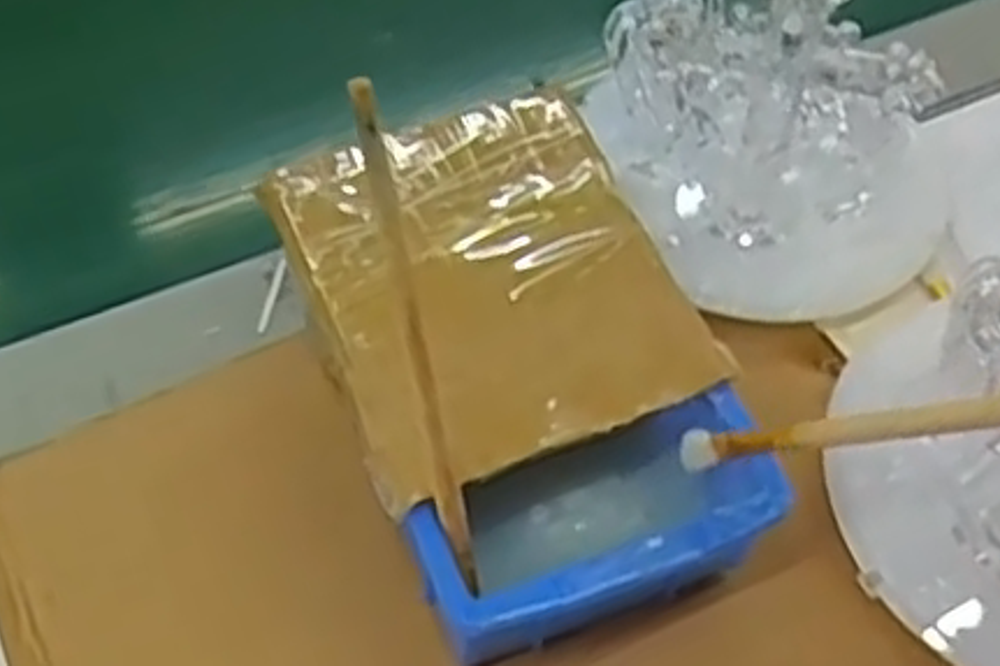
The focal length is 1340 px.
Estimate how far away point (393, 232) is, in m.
0.307
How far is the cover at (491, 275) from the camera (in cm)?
37.7
